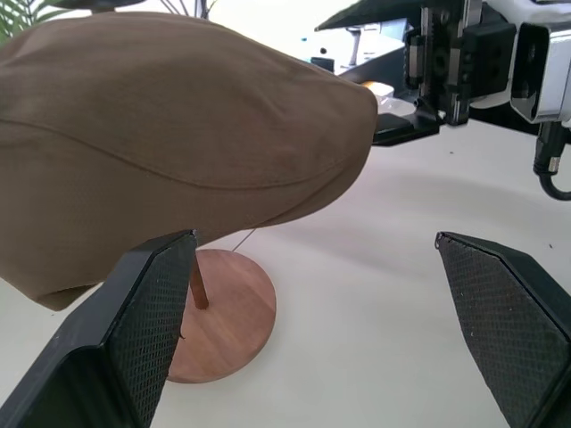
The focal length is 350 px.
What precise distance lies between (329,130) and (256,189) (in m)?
0.048

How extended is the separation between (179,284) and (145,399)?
2.8 cm

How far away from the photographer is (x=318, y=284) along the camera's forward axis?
352mm

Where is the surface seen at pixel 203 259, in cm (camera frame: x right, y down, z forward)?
(-8.5, 4.5, 36.3)

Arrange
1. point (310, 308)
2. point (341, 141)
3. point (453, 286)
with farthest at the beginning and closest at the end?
1. point (310, 308)
2. point (341, 141)
3. point (453, 286)

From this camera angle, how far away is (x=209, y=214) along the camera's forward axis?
0.494 feet

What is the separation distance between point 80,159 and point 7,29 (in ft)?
1.344

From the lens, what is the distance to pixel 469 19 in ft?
0.574

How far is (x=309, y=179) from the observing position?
6.54 inches

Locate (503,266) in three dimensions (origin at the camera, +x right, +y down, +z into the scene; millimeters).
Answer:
(45, 10, 72)

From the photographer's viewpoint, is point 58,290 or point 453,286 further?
point 58,290

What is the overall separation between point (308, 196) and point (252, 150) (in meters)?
0.036

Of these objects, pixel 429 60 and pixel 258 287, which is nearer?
pixel 429 60

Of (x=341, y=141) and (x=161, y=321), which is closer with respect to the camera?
(x=161, y=321)

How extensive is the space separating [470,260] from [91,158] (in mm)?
128

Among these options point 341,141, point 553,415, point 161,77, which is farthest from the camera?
point 341,141

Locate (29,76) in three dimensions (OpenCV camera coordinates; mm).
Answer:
(-96, -52, 129)

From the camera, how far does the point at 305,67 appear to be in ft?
0.580

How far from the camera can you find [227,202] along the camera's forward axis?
0.152m

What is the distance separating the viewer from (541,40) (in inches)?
6.48

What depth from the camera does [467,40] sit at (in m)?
0.174

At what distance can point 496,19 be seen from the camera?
0.177 meters
